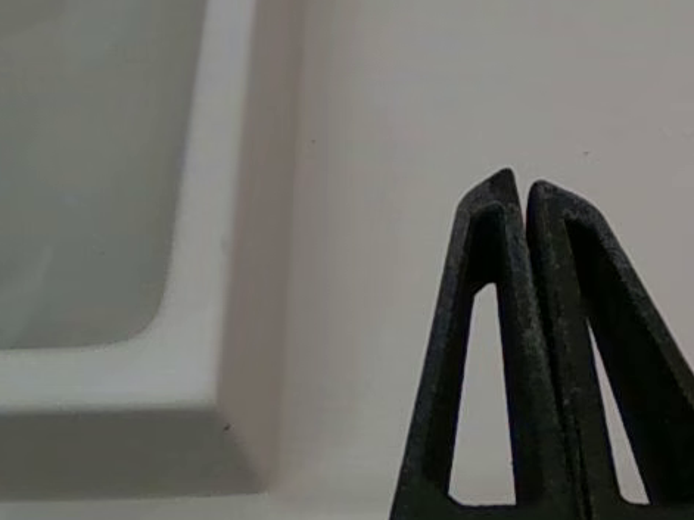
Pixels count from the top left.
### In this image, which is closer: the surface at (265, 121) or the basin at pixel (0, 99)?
The surface at (265, 121)

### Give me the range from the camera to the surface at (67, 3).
~408 mm

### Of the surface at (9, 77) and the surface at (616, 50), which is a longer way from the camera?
The surface at (9, 77)

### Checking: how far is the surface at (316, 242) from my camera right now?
~293 mm

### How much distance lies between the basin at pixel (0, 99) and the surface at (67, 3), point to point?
~51 mm

